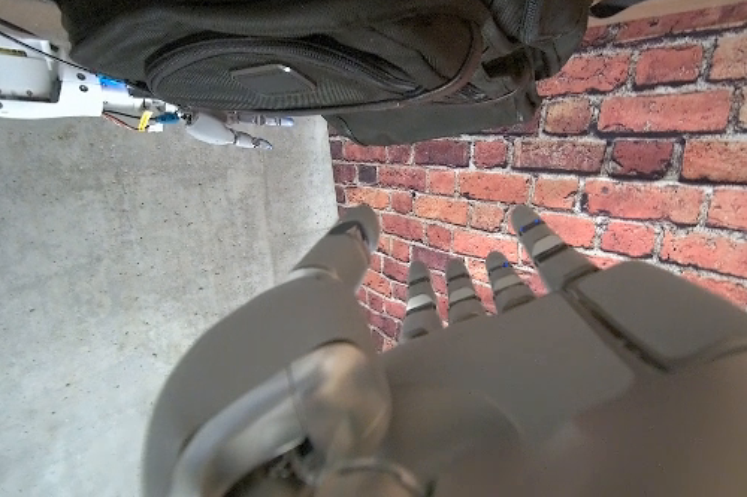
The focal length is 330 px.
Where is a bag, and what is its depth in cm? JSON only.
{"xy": [399, 47], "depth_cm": 17.5}
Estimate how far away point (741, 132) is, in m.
0.496
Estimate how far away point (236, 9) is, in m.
0.164
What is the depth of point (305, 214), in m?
1.221
